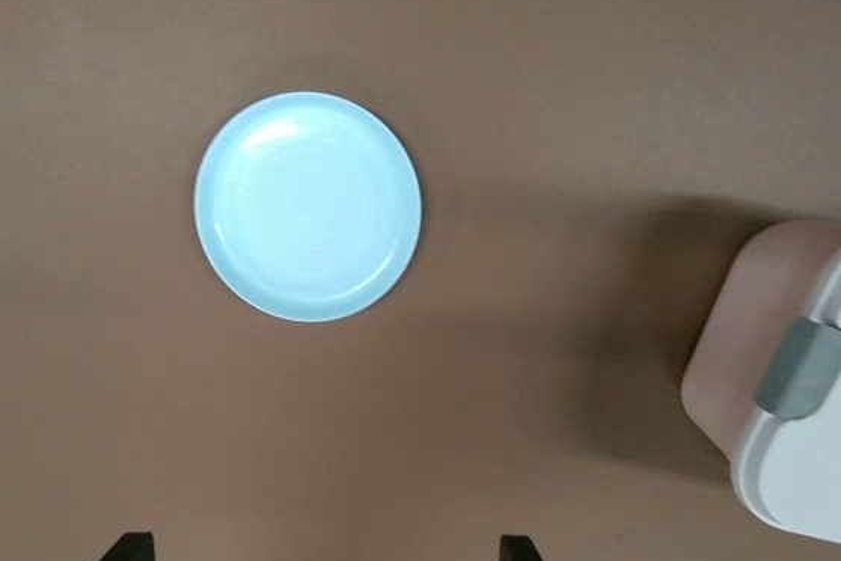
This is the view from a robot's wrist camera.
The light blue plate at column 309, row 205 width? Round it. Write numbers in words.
nineteen centimetres

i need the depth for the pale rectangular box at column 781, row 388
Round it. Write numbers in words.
thirty-eight centimetres

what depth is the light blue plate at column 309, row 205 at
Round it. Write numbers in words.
forty-nine centimetres

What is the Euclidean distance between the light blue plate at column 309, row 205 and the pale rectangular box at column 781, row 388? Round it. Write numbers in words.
thirty-seven centimetres

